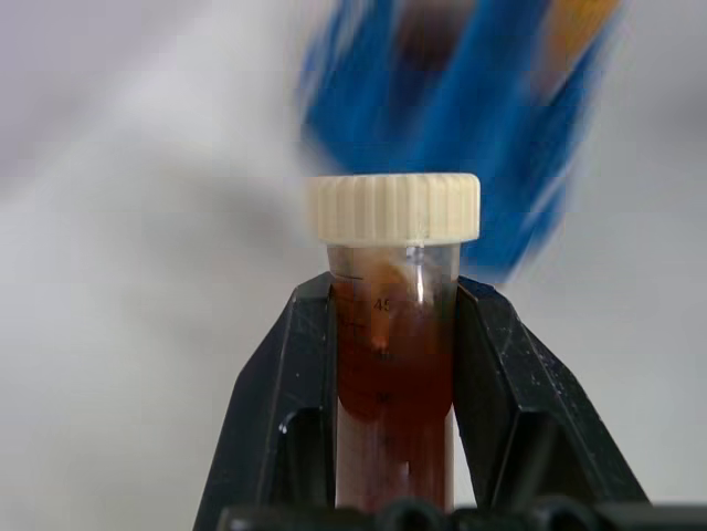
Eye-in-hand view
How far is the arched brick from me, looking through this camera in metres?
Not in the image.
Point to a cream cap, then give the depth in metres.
(x=392, y=209), 0.076 meters
